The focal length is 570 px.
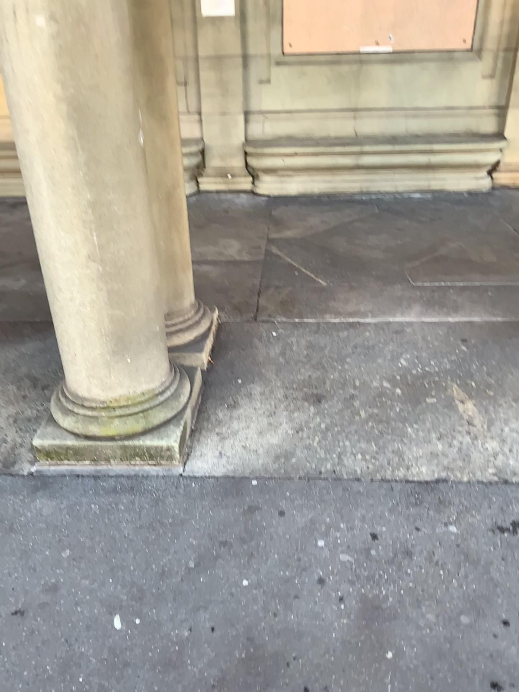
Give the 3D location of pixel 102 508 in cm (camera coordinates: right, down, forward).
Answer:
(-56, 61, 206)

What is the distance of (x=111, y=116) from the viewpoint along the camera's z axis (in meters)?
1.77

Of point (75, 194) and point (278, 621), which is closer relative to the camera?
point (278, 621)

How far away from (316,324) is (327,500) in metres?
1.36

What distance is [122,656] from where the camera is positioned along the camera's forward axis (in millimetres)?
1592

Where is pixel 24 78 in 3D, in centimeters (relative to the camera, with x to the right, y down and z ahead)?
(-68, -76, 167)

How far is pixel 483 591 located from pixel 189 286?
184 cm

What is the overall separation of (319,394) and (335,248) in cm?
203

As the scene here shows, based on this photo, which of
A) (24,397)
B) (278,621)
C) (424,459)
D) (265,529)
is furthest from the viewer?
(24,397)

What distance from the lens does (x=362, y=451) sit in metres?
2.28

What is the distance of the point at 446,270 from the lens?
3.94 m

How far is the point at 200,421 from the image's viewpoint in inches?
97.3

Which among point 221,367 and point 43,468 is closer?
point 43,468

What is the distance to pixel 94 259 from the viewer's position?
6.33ft

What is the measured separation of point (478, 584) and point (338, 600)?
1.43 feet

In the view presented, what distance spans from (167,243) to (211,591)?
136 centimetres

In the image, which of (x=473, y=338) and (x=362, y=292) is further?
(x=362, y=292)

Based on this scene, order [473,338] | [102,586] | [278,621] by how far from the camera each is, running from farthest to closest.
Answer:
[473,338] > [102,586] > [278,621]

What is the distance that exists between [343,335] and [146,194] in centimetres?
149

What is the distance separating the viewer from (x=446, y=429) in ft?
7.85

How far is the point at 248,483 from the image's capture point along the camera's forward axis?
214cm

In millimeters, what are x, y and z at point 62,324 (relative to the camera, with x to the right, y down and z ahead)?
(-717, -51, 2090)

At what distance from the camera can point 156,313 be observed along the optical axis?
2.19 m
